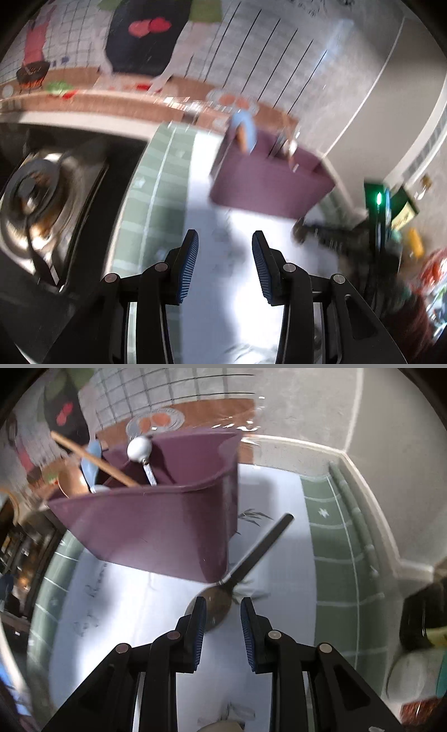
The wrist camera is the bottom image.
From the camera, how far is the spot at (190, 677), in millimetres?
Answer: About 115 mm.
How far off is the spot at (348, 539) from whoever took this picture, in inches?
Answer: About 6.3 in.
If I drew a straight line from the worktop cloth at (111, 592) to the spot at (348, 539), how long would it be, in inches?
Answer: About 10.8 in.
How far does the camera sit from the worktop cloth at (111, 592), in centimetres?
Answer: About 15.8 cm.
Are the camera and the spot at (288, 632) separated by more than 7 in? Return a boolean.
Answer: False
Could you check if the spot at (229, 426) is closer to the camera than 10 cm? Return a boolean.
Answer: False
